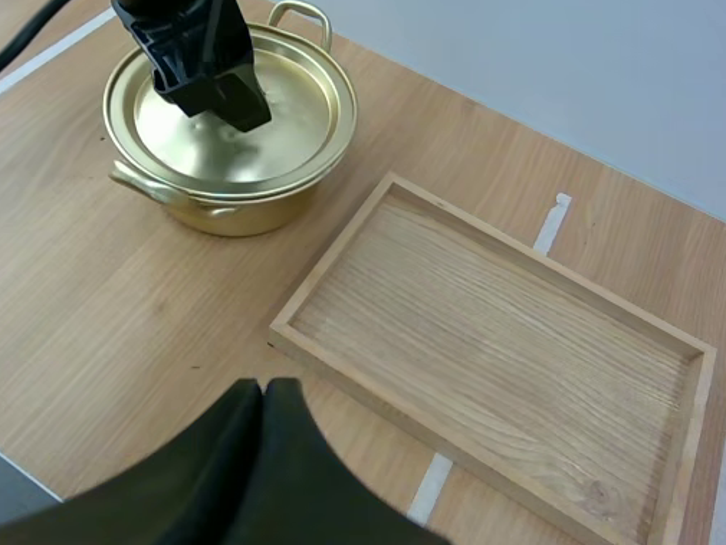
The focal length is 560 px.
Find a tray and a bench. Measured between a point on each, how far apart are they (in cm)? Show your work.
Tray: at (499, 348), depth ≈ 37.6 cm
Bench: at (40, 318), depth ≈ 35.7 cm
Offset across the image ≈ 30.2 cm
Depth offset = 37.6 - 35.7 = 1.9 cm
Distance = sqrt(offset across the image^2 + depth offset^2) = sqrt(30.2^2 + 1.9^2) = 30.3 cm
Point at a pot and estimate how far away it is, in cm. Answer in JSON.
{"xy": [227, 216], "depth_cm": 36.9}
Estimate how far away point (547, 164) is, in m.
0.487
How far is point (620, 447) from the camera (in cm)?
34.9
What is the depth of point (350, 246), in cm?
40.4
